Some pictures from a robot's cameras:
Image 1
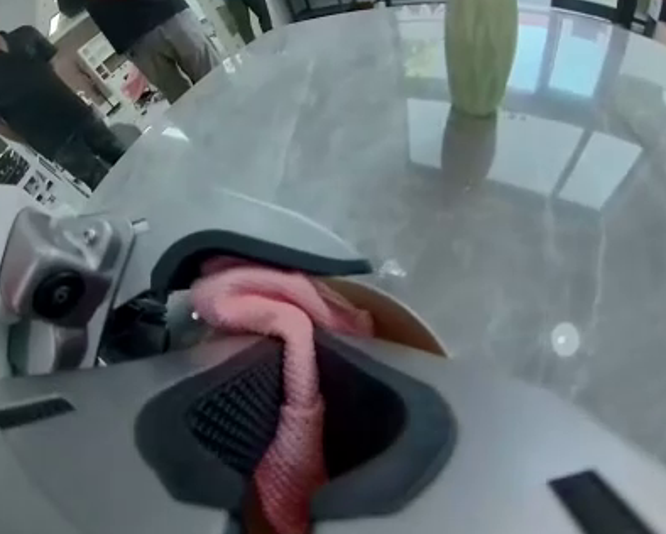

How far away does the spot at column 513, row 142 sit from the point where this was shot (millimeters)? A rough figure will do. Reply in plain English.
Close to 180 millimetres.
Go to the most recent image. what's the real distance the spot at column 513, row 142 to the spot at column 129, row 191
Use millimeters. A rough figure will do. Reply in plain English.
Around 488 millimetres.
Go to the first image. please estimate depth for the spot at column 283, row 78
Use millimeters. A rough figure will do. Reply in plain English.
The camera is 322 millimetres from the spot at column 283, row 78.
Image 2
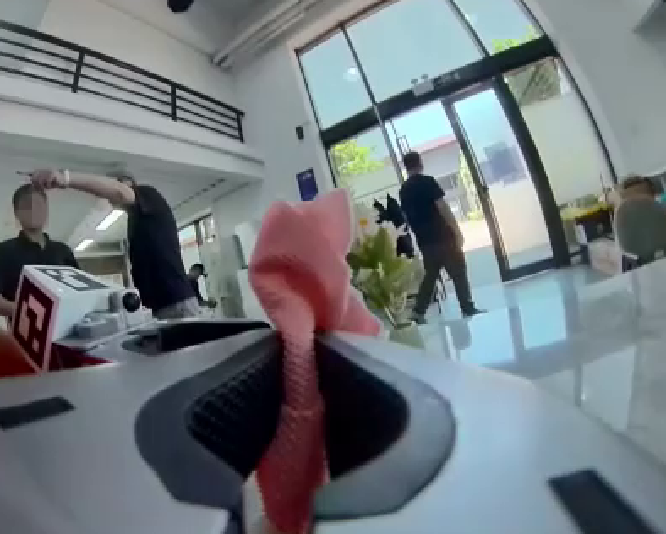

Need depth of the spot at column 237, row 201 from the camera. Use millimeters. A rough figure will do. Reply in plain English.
Close to 3883 millimetres.
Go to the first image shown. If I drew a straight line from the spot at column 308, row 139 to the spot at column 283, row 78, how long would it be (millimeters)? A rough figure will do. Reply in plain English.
Looks like 182 millimetres.
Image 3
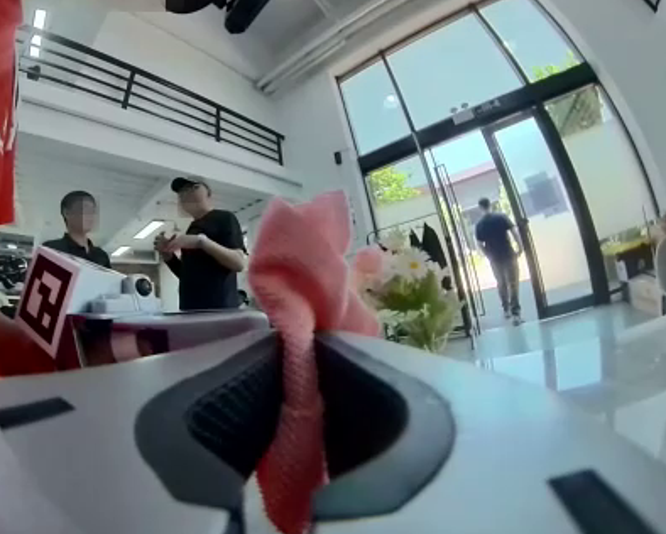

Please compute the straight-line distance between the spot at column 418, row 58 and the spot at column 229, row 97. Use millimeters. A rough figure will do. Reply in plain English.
I'd say 3031 millimetres.
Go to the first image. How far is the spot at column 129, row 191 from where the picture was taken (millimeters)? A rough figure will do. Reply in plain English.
Roughly 309 millimetres from the viewpoint.
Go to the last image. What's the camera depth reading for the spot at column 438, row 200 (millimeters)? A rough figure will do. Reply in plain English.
About 3043 millimetres.
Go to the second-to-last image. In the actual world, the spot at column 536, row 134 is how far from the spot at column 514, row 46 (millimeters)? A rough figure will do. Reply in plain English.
I get 1159 millimetres.
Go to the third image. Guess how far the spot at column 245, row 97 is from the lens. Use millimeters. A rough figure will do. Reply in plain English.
Close to 3464 millimetres.
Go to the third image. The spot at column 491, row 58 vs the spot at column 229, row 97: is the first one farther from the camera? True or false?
False.
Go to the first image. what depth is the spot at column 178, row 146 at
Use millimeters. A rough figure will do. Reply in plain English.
About 320 millimetres from the camera.
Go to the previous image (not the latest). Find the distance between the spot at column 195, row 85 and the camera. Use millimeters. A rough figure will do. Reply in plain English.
Its depth is about 2816 millimetres.
